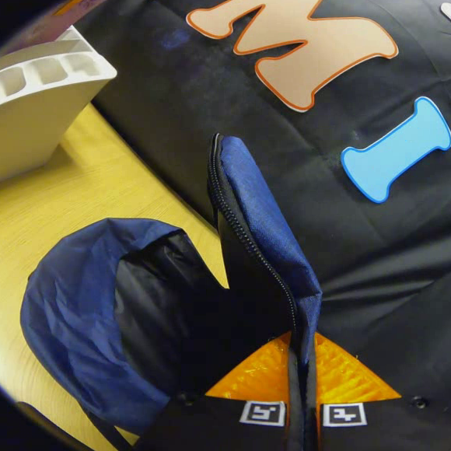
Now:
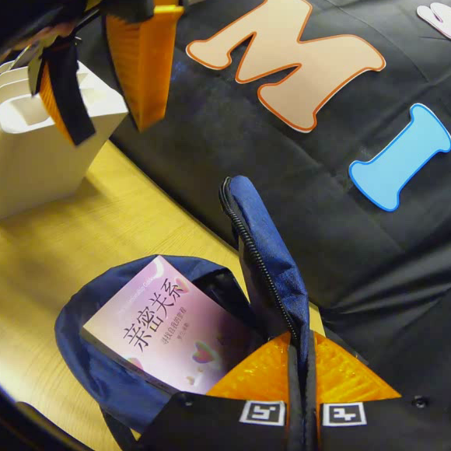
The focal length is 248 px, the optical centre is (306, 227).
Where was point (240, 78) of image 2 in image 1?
[239, 49]
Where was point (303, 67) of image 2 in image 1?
[309, 44]
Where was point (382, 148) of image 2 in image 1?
[379, 137]
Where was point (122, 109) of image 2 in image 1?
[108, 75]
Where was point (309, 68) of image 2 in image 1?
[315, 46]
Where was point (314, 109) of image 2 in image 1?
[313, 89]
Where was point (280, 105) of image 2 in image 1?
[277, 81]
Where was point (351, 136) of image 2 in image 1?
[348, 121]
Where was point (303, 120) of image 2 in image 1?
[300, 99]
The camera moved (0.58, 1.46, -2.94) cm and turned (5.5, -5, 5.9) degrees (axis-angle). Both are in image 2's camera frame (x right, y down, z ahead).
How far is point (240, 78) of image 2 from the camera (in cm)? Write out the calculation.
Match in image 1: (239, 49)
Lens distortion: too large to triangulate
Depth: about 44.3 cm
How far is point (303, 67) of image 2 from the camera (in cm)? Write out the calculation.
Match in image 1: (309, 44)
Lens distortion: too large to triangulate
Depth: about 43.7 cm
